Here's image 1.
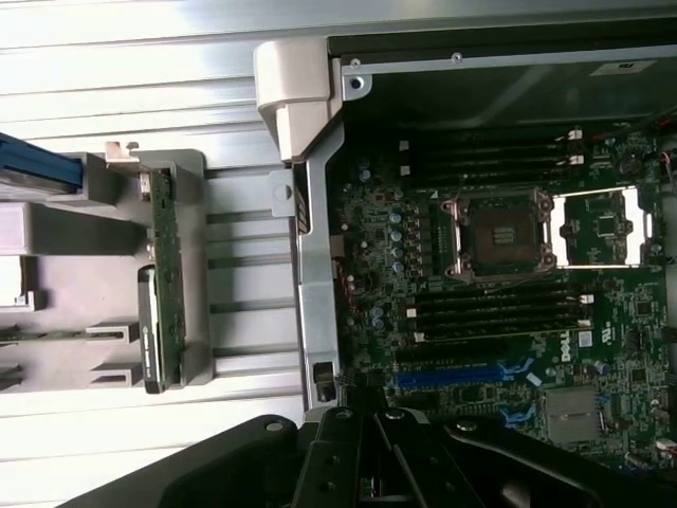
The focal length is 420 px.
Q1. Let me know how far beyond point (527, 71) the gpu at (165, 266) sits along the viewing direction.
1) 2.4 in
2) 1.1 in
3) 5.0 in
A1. 1) 2.4 in

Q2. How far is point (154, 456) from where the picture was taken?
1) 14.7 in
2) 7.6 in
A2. 1) 14.7 in

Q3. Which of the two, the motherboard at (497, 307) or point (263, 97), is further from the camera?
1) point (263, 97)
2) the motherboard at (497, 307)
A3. 2) the motherboard at (497, 307)

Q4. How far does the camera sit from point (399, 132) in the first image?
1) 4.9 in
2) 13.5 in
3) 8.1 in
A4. 2) 13.5 in

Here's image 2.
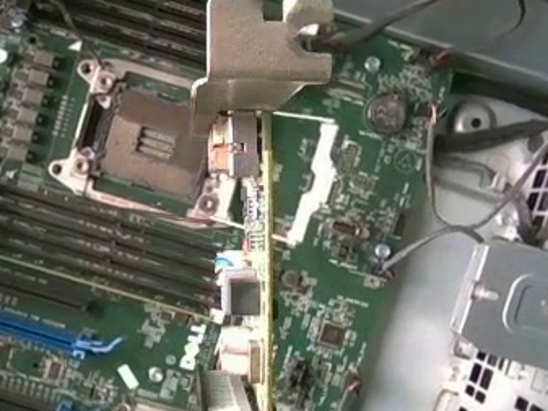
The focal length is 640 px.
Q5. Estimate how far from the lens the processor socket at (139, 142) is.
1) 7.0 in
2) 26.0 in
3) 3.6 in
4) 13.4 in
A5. 4) 13.4 in

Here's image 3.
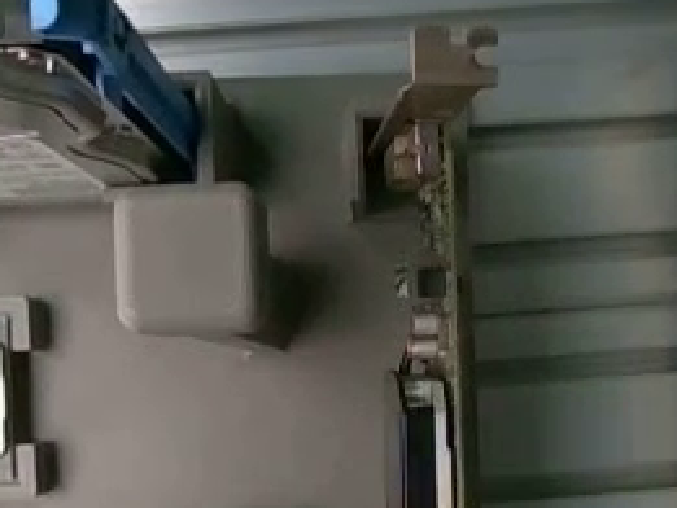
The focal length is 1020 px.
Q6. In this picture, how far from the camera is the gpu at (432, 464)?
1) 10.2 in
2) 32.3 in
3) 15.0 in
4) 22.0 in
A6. 1) 10.2 in

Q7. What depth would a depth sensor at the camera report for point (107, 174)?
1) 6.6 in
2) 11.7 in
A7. 2) 11.7 in

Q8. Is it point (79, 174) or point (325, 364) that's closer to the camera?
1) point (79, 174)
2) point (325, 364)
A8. 1) point (79, 174)

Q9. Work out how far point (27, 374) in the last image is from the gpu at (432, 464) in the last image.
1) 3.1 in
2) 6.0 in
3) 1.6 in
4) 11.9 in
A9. 2) 6.0 in

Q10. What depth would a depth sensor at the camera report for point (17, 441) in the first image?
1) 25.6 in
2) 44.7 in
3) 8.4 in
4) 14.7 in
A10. 4) 14.7 in

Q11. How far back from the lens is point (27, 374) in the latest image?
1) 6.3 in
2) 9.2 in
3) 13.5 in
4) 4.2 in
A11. 3) 13.5 in

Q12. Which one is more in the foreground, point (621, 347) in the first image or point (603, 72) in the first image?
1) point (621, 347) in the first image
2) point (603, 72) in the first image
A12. 2) point (603, 72) in the first image

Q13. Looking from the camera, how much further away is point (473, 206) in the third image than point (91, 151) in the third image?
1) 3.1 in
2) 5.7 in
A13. 1) 3.1 in

